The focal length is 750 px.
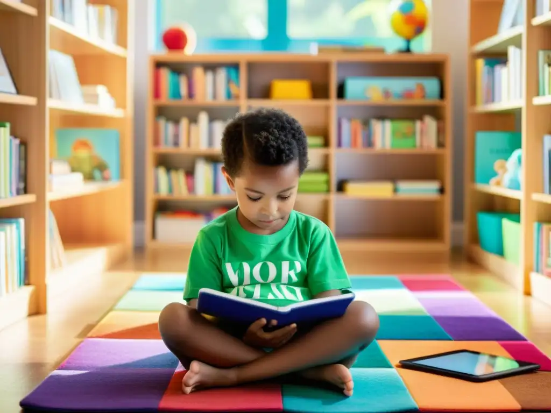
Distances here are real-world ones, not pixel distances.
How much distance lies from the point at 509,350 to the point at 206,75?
2.81 m

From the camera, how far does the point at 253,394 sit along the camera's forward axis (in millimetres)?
1695

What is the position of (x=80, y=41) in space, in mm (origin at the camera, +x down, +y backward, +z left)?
(-774, -3529, 913)

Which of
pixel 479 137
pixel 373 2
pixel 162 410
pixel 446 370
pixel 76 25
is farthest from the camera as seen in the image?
pixel 373 2

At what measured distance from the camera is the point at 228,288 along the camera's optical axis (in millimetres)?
1815

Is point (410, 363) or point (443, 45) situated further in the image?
point (443, 45)

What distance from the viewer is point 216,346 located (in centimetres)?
171

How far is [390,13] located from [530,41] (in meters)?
1.51

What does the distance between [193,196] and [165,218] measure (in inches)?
8.6

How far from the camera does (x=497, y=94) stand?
3.77 meters

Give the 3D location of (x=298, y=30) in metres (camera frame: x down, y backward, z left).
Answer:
(-1.14, -4.86, -0.15)

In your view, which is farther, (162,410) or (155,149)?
(155,149)

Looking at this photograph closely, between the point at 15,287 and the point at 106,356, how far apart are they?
0.70 meters

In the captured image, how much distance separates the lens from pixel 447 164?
4410 millimetres

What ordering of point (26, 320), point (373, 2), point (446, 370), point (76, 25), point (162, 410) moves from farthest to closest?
point (373, 2) → point (76, 25) → point (26, 320) → point (446, 370) → point (162, 410)

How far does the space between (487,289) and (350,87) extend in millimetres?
1698

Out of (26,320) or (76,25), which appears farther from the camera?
(76,25)

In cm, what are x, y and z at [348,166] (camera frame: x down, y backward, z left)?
(-25, -475, -46)

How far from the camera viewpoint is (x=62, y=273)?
304 centimetres

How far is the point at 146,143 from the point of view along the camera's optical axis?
14.9ft

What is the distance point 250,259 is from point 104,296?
134 centimetres

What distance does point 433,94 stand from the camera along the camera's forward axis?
4445 millimetres

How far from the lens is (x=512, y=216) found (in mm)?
3674
